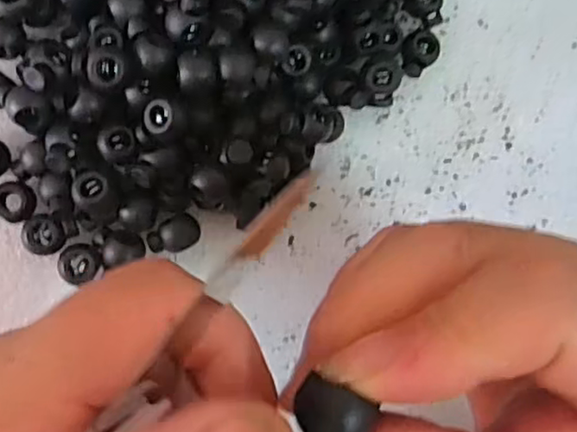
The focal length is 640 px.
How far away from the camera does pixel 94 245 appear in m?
0.235

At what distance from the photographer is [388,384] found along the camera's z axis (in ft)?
0.395

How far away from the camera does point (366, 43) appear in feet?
0.820

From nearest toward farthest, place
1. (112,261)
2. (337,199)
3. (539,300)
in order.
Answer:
(539,300), (112,261), (337,199)

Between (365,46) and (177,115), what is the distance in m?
0.082

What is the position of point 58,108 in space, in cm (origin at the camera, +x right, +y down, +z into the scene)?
(-8.1, -3.8, 22.1)

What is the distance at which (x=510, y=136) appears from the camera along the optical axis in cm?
28.0

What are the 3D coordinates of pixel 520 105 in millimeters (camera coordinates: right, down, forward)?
(100, -48, 281)

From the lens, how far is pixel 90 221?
0.236 m

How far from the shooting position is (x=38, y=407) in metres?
0.116

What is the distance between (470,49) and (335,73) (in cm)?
6.5

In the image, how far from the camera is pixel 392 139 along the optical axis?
269mm

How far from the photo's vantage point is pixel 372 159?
0.267m

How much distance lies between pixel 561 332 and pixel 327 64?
0.166 meters

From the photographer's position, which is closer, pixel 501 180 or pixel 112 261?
pixel 112 261

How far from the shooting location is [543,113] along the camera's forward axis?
28.3 cm

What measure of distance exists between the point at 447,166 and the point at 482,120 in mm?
26

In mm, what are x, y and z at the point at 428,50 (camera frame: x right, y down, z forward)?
(58, -69, 267)

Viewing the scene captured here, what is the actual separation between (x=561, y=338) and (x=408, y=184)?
16.0 cm

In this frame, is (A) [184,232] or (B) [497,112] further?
(B) [497,112]

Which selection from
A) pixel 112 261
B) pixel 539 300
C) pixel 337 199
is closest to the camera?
pixel 539 300

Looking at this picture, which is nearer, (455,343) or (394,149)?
(455,343)
